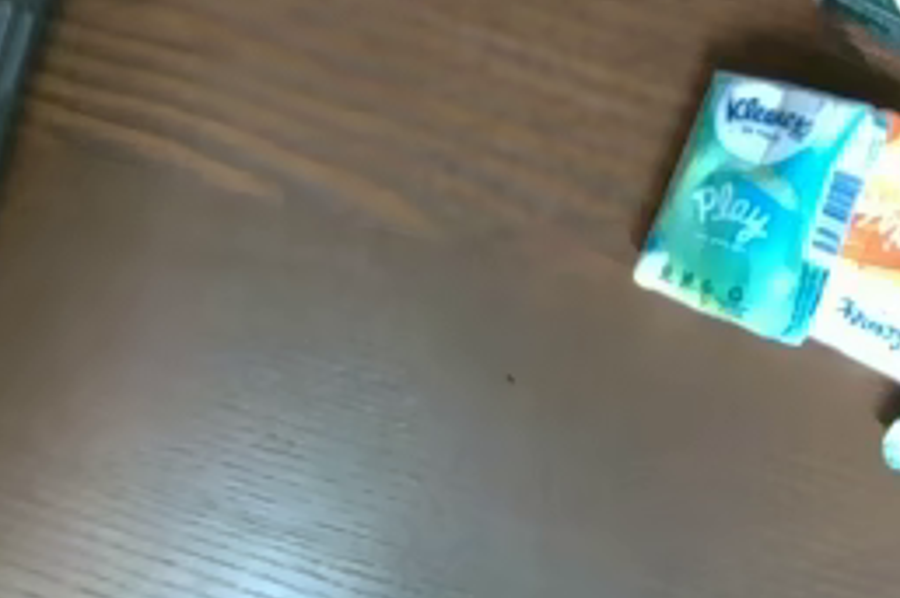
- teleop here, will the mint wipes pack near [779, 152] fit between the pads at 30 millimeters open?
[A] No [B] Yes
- A
